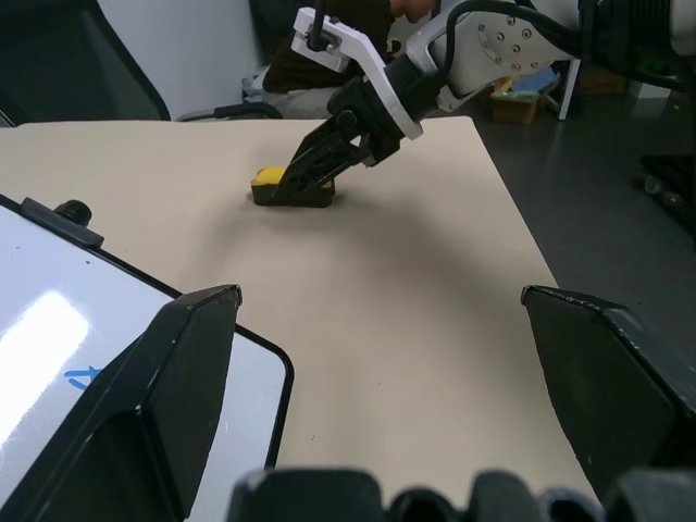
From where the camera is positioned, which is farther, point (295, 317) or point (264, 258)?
point (264, 258)

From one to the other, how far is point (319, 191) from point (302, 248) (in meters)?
0.06

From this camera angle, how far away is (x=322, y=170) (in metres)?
0.33

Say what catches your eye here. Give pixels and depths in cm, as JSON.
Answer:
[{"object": "table", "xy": [413, 283], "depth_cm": 27.7}]

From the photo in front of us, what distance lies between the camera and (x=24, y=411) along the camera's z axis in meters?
0.14

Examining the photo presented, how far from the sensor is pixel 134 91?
3.244ft

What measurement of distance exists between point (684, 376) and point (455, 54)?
0.27 metres

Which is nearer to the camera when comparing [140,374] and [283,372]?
[140,374]

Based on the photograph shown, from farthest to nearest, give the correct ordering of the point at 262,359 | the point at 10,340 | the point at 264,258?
the point at 264,258 > the point at 262,359 > the point at 10,340

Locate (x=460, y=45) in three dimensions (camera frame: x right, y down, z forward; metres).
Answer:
(0.071, -0.142, 0.271)

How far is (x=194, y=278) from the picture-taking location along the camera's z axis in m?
0.29

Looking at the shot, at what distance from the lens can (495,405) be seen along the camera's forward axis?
200 mm

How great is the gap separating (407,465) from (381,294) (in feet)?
0.37

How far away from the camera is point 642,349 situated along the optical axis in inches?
2.58

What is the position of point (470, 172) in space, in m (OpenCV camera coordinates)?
(0.113, -0.087, 0.398)

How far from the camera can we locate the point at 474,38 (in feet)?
0.86

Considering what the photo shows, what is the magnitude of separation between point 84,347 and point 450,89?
26.7 cm

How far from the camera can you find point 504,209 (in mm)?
343
